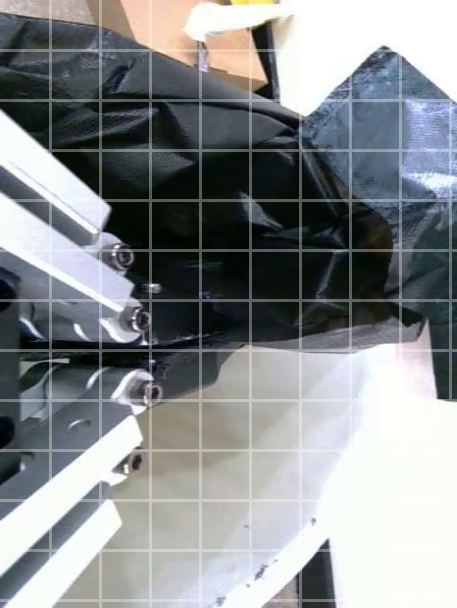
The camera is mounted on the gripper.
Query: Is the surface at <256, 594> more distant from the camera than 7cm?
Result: Yes.
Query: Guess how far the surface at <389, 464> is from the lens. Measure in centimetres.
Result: Approx. 41.5cm.
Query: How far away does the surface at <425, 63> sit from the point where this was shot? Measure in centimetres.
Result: Approx. 39.4cm.
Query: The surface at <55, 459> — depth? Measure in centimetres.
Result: Approx. 6.5cm.
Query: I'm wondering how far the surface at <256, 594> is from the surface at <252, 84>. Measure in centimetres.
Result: Approx. 64.7cm.
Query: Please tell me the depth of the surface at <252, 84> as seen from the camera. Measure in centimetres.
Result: Approx. 52.8cm.
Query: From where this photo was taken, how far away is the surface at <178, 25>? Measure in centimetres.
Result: Approx. 49.0cm.
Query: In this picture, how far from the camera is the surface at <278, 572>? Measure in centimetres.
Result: Approx. 17.4cm.
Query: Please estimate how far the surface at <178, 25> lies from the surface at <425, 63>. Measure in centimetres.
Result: Approx. 30.1cm.
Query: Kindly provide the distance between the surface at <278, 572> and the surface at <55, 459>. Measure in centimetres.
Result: Approx. 17.1cm.
